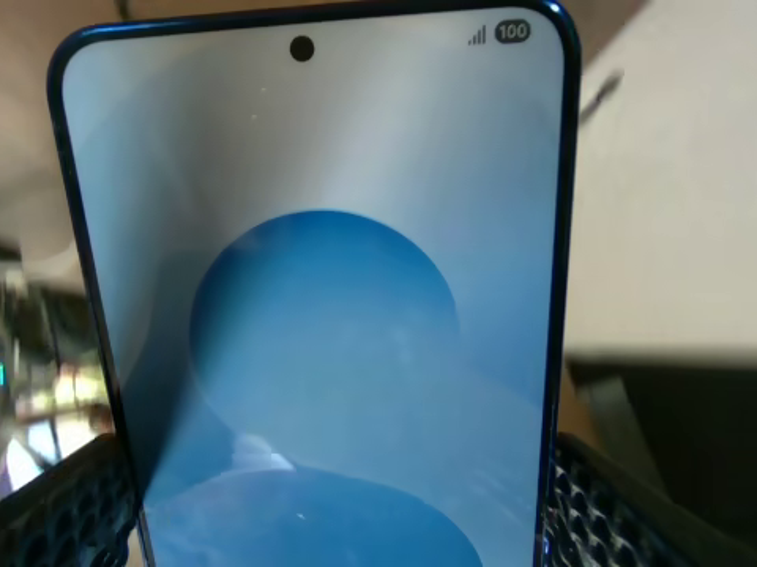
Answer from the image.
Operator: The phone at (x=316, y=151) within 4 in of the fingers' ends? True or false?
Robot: true
